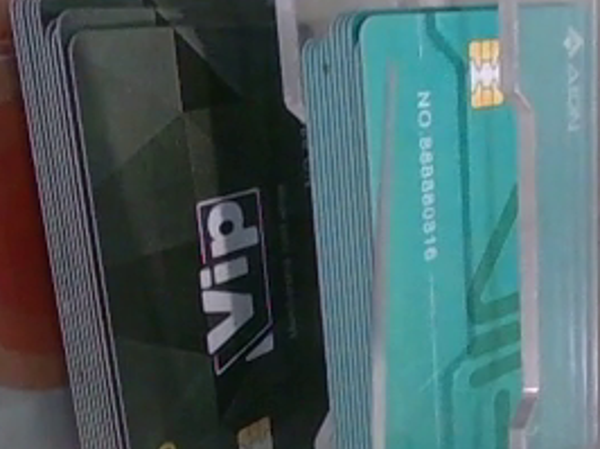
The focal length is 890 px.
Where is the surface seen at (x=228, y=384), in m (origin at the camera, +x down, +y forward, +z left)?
(0.028, 0.155, 0.012)

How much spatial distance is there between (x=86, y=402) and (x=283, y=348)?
0.039 m

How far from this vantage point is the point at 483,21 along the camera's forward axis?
0.473ft

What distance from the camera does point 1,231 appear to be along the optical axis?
0.455ft

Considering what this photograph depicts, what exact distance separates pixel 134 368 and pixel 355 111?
52 millimetres

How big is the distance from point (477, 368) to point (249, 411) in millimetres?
41

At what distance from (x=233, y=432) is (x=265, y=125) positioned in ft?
0.177

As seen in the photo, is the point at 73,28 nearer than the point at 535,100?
Yes

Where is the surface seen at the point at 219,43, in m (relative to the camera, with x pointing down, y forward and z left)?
(-0.029, 0.148, 0.013)

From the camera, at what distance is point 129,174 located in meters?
0.136

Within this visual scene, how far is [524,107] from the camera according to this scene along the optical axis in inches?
5.89

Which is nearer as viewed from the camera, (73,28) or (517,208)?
(73,28)

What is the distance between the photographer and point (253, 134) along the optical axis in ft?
0.509

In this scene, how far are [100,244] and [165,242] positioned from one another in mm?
12

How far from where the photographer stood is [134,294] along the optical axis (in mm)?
138

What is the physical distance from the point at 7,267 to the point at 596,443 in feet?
0.394

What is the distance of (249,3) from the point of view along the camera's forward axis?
0.154m

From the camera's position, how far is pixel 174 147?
142 millimetres

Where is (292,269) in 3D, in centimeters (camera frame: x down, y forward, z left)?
(0.8, 16.5, 0.1)

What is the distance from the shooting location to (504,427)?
15.9 cm
